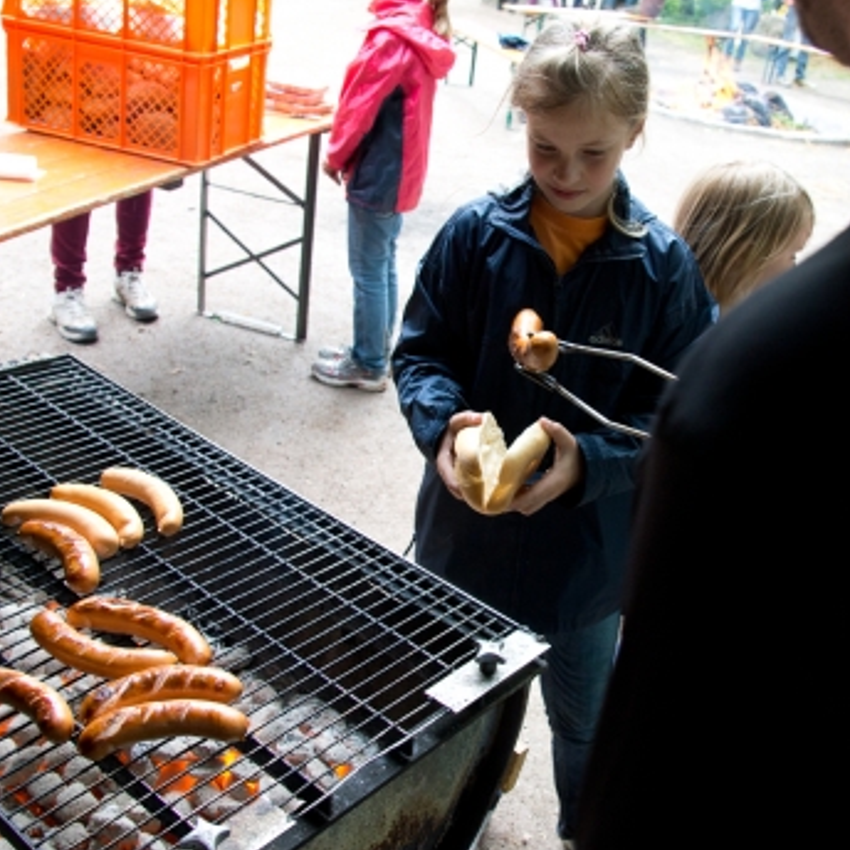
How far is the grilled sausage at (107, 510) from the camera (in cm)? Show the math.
Edges: (57, 484), (140, 541)
Real span ≈ 24.7 cm
Span in the image = √((140 - 57)² + (541 - 484)²) = 101 px
Focal length ≈ 1090 px
Depth = focal length × real span / span in the image = 1090 × 24.7 / 101 = 266.6 cm
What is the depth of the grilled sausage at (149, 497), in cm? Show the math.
Edges: (107, 468), (182, 528)
Real span ≈ 24.0 cm
Span in the image = √((182 - 107)² + (528 - 468)²) = 96 px
Depth = focal length × real span / span in the image = 1090 × 24.0 / 96 = 272.5 cm
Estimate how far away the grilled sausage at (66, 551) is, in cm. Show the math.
Edges: (27, 520), (92, 592)
Real span ≈ 22.4 cm
Span in the image = √((92 - 27)² + (592 - 520)²) = 97 px
Depth = focal length × real span / span in the image = 1090 × 22.4 / 97 = 251.7 cm
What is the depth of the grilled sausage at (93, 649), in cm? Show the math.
Edges: (35, 614), (172, 664)
Real span ≈ 31.1 cm
Span in the image = √((172 - 35)² + (664 - 614)²) = 146 px
Depth = focal length × real span / span in the image = 1090 × 31.1 / 146 = 232.2 cm
